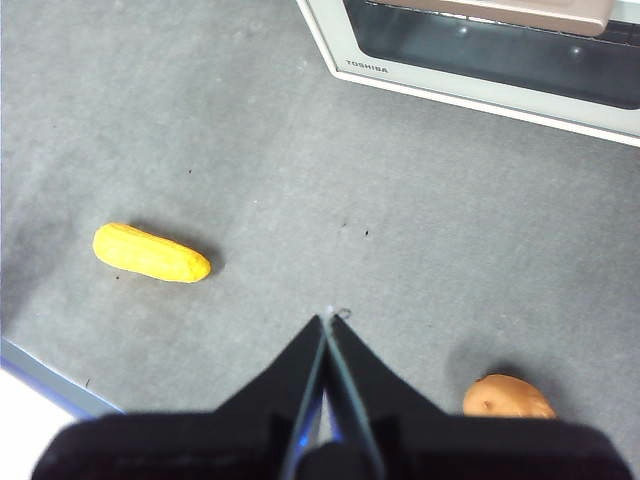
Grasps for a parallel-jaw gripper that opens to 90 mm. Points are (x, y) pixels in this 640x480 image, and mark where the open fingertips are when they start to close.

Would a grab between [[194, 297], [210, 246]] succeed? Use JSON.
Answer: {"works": false, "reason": "off_balance"}

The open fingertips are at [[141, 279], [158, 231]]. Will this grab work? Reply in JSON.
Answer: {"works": true}

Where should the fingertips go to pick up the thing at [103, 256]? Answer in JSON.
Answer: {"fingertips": [[150, 286], [169, 230]]}

